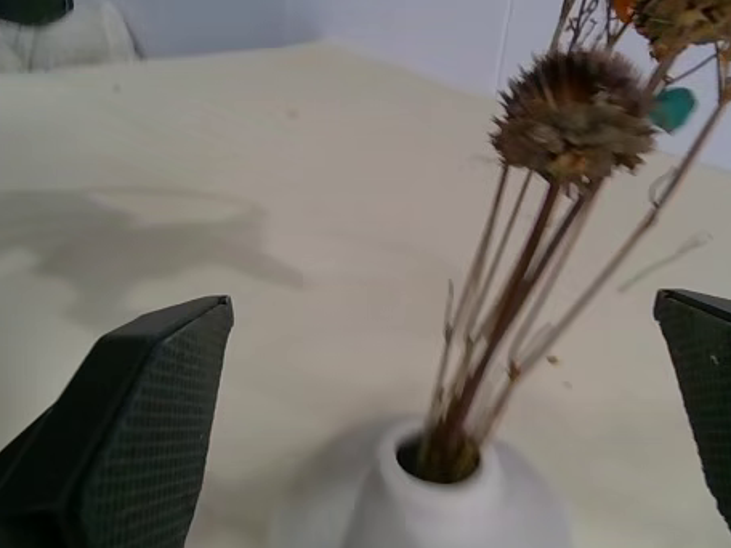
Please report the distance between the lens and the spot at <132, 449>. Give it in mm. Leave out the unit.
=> 68
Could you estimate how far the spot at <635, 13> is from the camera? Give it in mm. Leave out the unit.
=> 149
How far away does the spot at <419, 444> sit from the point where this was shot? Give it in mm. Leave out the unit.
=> 150
